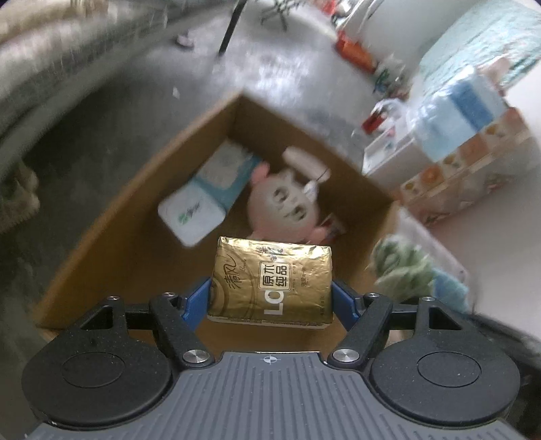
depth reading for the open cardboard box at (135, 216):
23.0 cm
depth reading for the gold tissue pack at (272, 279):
11.7 cm
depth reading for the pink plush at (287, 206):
30.6 cm
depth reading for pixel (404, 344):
5.9 cm
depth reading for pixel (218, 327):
28.4 cm
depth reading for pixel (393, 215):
31.9 cm
